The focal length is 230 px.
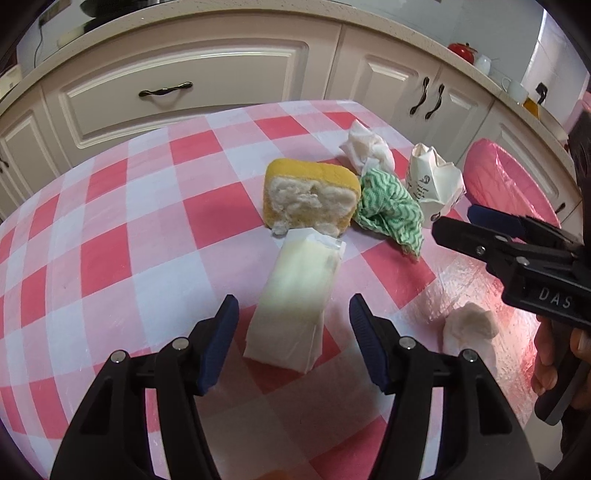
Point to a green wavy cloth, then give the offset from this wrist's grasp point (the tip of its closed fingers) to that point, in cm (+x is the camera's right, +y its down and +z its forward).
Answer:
(388, 211), offset (7.4, -6.0, 3.6)

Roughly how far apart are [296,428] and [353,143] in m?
0.245

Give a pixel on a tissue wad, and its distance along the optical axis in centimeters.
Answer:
(366, 148), 20.6 centimeters

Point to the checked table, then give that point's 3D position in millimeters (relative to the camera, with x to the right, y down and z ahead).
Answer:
(111, 229), at (-166, -12, 158)

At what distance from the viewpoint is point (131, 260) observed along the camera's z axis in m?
0.147

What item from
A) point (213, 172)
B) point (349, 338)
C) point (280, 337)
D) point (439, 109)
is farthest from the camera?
point (439, 109)

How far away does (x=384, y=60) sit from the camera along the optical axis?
14.71 inches

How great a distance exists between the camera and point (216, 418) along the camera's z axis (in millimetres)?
102

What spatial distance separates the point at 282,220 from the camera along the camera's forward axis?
162 mm

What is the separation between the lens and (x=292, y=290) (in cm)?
12.9

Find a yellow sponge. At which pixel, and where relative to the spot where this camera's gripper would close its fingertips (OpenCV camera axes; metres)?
[310, 196], offset (0.010, -0.064, 0.010)

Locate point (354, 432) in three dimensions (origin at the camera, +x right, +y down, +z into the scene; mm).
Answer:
(39, 123, 105)

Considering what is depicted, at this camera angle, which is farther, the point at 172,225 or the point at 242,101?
the point at 242,101

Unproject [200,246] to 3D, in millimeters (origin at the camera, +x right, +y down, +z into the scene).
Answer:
(-72, 2, 164)

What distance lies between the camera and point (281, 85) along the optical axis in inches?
16.55

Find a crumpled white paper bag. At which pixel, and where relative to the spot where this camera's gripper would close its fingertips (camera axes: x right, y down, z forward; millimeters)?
(432,185), offset (126, -88, 45)

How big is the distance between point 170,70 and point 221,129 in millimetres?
281

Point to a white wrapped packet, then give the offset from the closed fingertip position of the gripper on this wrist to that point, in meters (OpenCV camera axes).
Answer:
[299,292], offset (0.003, -0.007, -0.002)

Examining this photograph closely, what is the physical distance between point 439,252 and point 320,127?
8.67 inches

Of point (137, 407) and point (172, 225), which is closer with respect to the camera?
point (137, 407)

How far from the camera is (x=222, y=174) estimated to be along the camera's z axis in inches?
8.23

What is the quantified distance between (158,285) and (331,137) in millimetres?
259

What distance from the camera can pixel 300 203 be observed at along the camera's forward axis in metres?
0.146
